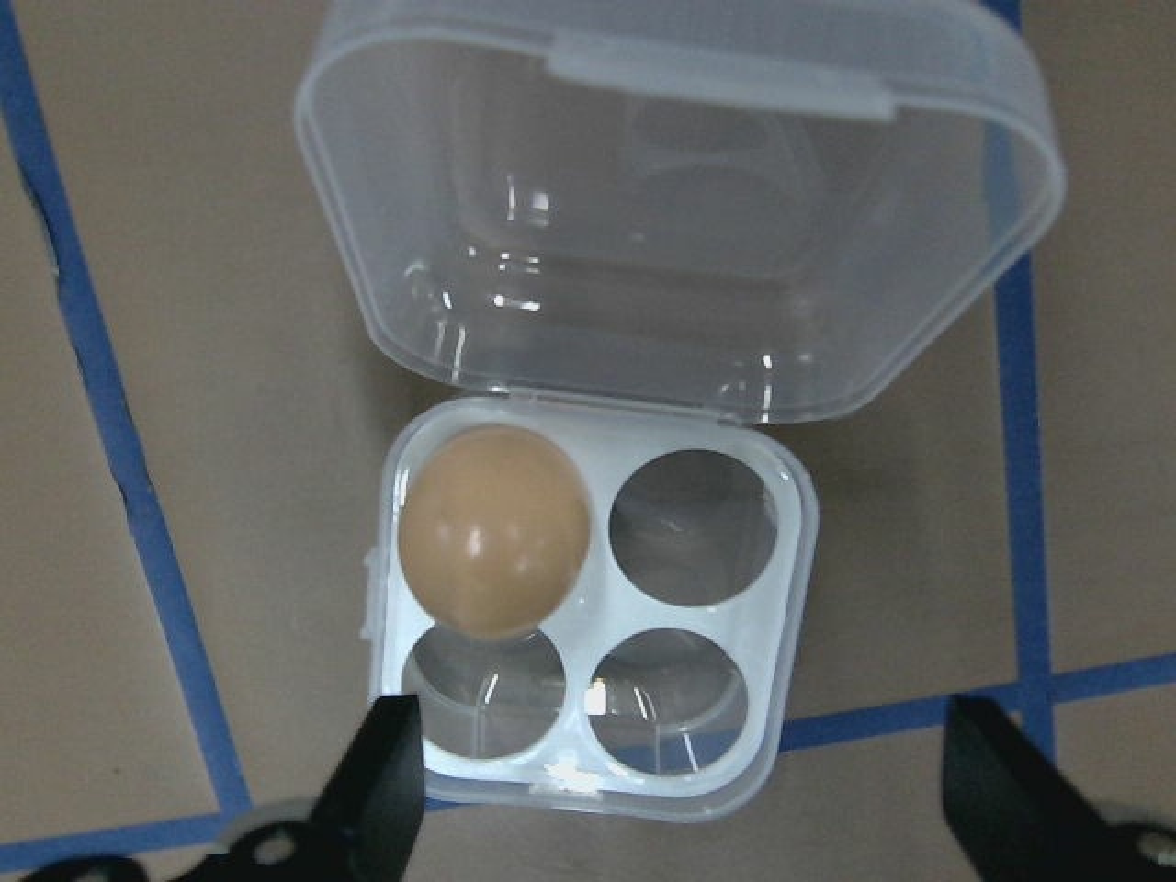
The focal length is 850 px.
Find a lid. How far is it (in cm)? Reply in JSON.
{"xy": [728, 206], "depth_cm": 21.6}
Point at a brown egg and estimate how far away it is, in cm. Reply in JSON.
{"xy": [491, 541], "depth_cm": 17.1}
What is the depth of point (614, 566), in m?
0.204
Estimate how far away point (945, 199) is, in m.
0.217
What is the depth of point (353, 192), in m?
0.214
